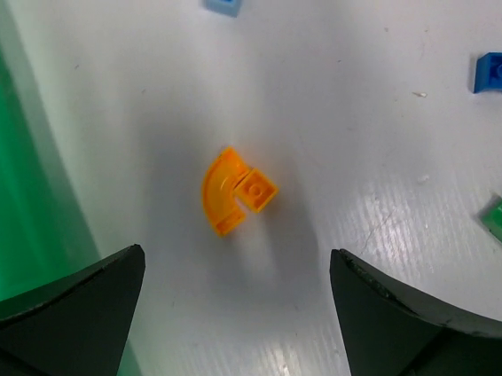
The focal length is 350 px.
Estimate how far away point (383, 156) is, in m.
0.169
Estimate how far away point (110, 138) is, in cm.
18.0
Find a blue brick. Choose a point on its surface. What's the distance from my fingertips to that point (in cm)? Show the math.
Where the fingertips would meet: at (235, 256), depth ≈ 14.9 cm
Blue brick: at (498, 70), depth ≈ 15.4 cm
Forward = object depth - fingertip depth = 15.4 - 14.9 = 0.5 cm
Right of the fingertips ≈ 11.7 cm
Down from the fingertips ≈ -8.3 cm
Total distance = √(forward² + right² + down²) = √(0.5² + 11.7² + (-8.3)²) = 14.4 cm
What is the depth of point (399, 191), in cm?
17.0
